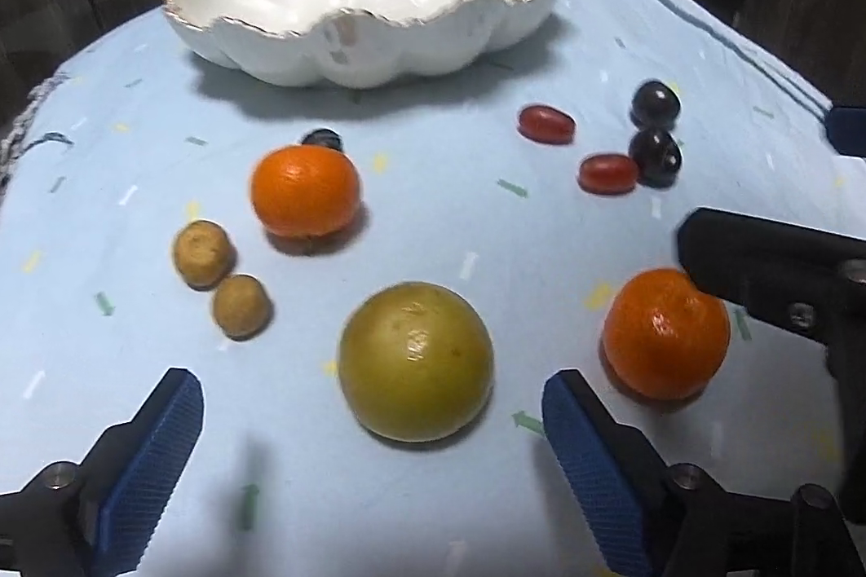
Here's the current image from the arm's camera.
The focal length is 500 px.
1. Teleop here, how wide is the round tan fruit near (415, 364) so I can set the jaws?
Approx. 4.4 centimetres
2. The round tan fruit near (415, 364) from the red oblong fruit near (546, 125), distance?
Approx. 16.0 centimetres
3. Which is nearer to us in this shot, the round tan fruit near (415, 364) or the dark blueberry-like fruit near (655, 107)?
The round tan fruit
